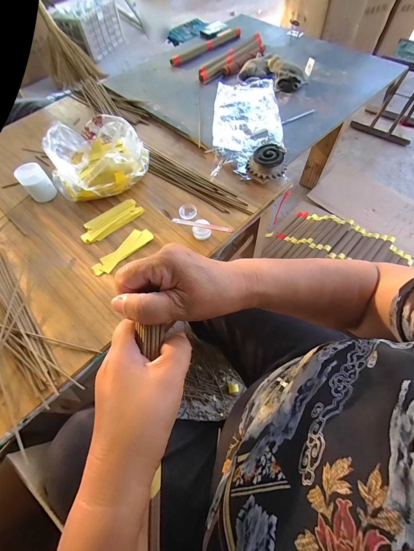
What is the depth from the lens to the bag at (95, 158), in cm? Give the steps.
Opposite edges: (44, 151), (149, 151)
Actual size across the view: about 24.8 cm
Size in the image = 149 - 44 = 105 px
Focal length: about 240 px
Depth = focal length * actual size / size in the image = 240 * 24.8 / 105 = 56.7 cm
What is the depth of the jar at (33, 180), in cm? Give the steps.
Opposite edges: (22, 165), (51, 201)
Actual size across the view: about 10.5 cm
Size in the image = sqrt((51 - 22)^2 + (201 - 165)^2) = 46 px
Depth = focal length * actual size / size in the image = 240 * 10.5 / 46 = 54.8 cm
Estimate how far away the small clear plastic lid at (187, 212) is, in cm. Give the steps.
Opposite edges: (178, 212), (197, 212)
Actual size across the view: about 4.1 cm
Size in the image = 197 - 178 = 19 px
Depth = focal length * actual size / size in the image = 240 * 4.1 / 19 = 51.8 cm
